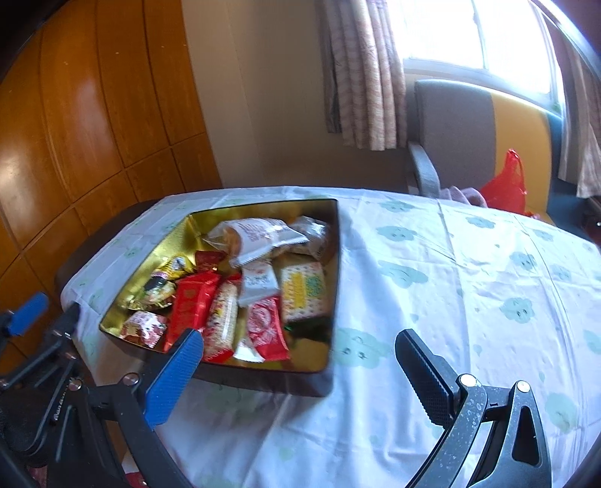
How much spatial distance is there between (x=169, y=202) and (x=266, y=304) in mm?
648

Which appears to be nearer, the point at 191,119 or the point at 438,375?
the point at 438,375

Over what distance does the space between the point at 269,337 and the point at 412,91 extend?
4.015 ft

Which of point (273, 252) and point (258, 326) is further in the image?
point (273, 252)

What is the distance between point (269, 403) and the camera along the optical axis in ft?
0.56

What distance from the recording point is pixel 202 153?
5.080 ft

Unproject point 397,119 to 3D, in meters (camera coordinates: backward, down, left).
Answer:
(-0.893, -0.694, -0.479)

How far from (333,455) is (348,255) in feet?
0.82

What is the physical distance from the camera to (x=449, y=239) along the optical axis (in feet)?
1.02

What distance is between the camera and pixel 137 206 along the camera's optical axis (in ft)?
2.60

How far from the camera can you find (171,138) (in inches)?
48.92

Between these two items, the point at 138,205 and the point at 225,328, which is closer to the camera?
the point at 225,328

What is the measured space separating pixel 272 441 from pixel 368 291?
0.628 ft

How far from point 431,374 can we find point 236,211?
0.38 metres

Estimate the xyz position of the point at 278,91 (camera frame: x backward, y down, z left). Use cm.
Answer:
(-115.2, -106.5, 12.7)

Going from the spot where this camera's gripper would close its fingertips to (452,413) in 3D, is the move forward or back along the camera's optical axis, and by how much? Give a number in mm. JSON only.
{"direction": "back", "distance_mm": 77}

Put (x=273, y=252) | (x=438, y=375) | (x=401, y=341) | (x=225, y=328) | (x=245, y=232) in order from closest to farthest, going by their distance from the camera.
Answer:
(x=438, y=375), (x=401, y=341), (x=225, y=328), (x=245, y=232), (x=273, y=252)

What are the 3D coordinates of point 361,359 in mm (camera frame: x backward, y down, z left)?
(-195, 91, -59)

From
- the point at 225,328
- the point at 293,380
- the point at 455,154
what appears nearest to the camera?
the point at 293,380

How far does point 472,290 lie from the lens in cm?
23.0

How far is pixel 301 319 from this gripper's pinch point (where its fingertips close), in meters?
0.09

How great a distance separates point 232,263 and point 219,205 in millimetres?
345

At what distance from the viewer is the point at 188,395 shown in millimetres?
181

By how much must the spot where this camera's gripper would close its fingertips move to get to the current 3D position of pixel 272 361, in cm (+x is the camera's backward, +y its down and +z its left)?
(-6.0, 5.2, 2.5)

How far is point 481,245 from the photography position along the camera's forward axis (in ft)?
0.95

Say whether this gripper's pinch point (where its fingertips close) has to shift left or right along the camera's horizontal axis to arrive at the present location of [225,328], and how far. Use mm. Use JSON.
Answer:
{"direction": "left", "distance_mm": 74}

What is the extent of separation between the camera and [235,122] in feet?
4.62
